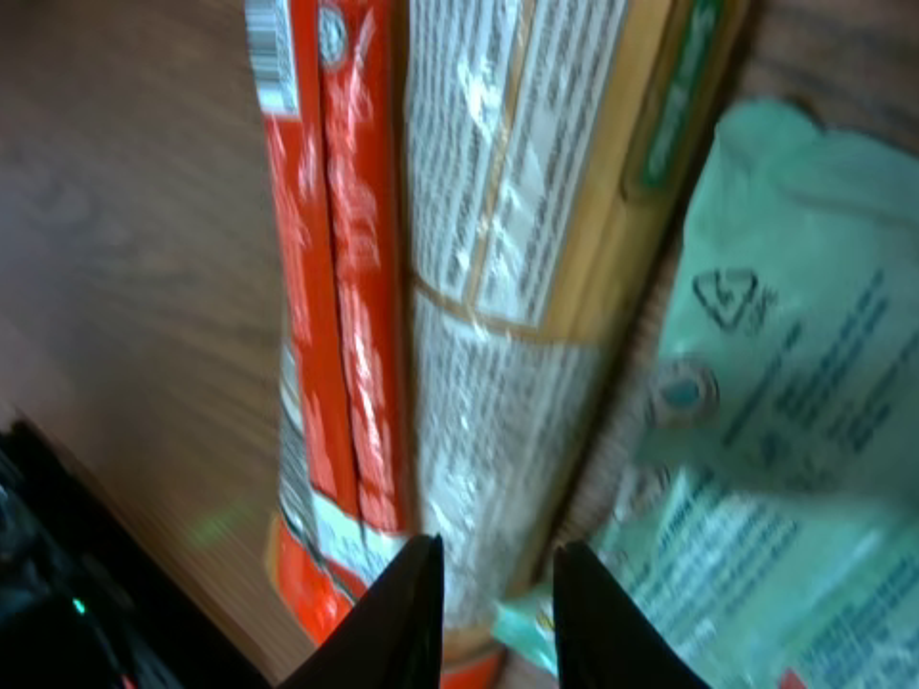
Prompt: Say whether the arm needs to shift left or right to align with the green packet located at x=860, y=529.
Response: right

